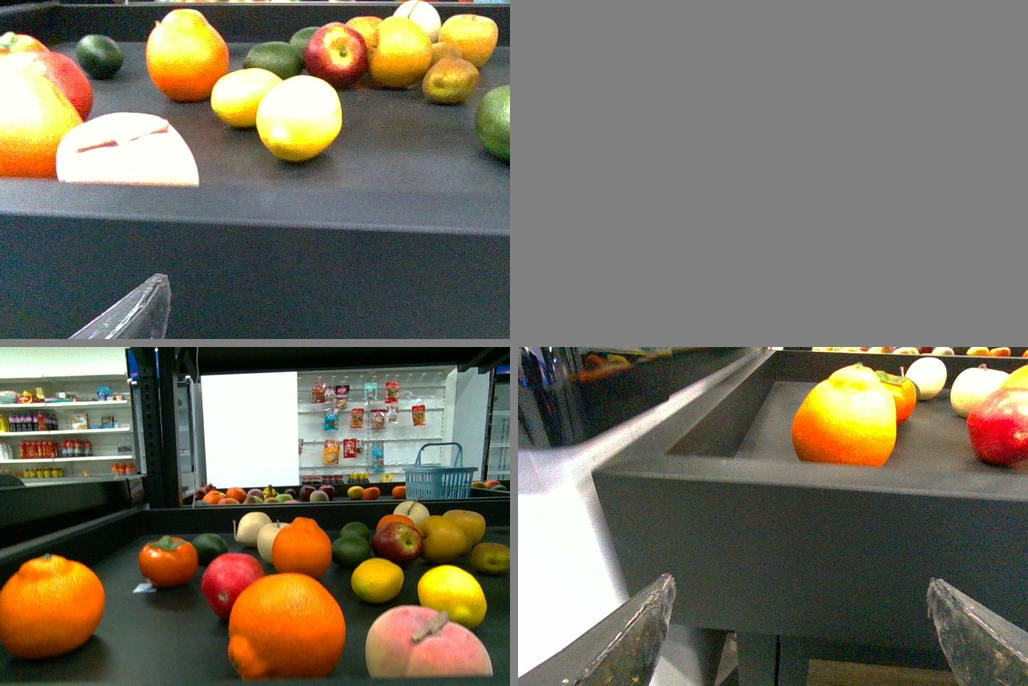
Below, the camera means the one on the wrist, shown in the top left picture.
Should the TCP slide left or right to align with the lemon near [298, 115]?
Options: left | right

left

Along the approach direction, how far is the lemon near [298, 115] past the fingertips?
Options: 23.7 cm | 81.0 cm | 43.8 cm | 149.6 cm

23.7 cm

